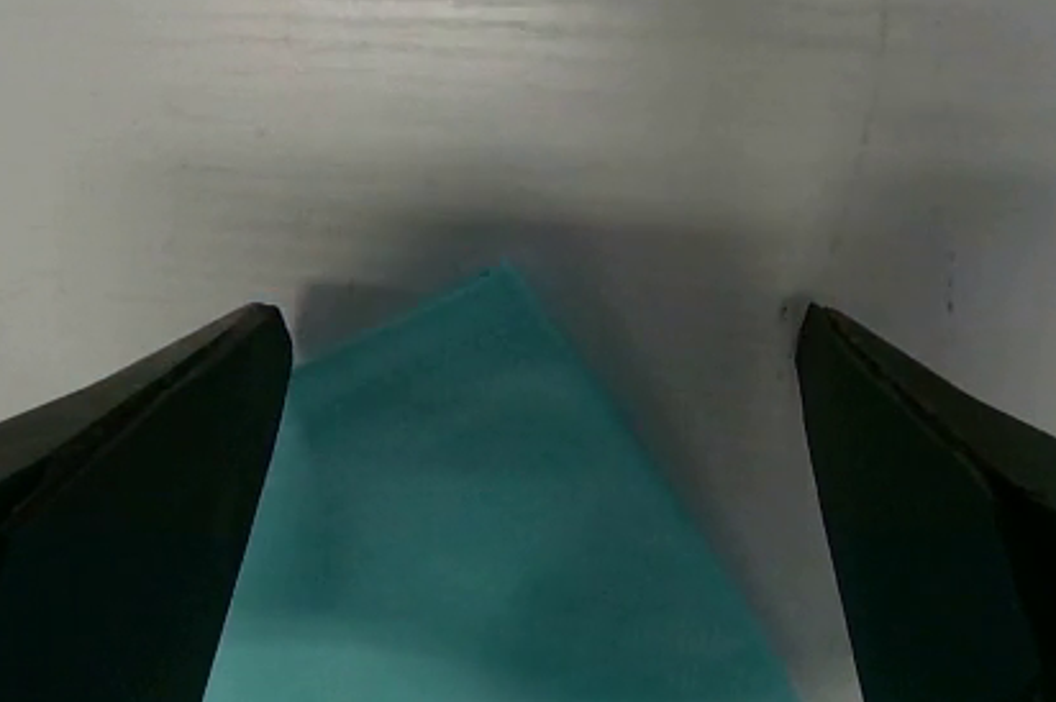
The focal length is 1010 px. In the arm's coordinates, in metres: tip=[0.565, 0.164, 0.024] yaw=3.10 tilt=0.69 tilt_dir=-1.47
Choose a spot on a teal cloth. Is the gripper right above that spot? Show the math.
Teal cloth: at (488, 626)
Going straight down, the gripper lands at: (546, 319)
Gap right in the image: about -0.011 m
Gap up in the image: about -0.055 m
Image right, in the arm's axes = (cos(yaw), sin(yaw)) = (cos(3.10), sin(3.10)) = (-0.999, 0.042)
Image up, in the arm's axes = (-sin(yaw), cos(yaw)) = (-0.042, -0.999)
Move = gap right * image right + gap up * image up = -0.011 * (-0.999, 0.042) + (-0.055) * (-0.042, -0.999) = (0.013, 0.054) m
Goal = tip + move = (0.565, 0.164) + (0.013, 0.054) = (0.578, 0.218) m
Distance to move = sqrt(0.013^2 + 0.054^2) = 0.056 m
Lined up (within 0.02 m)? 0.056 >= 0.02, so no
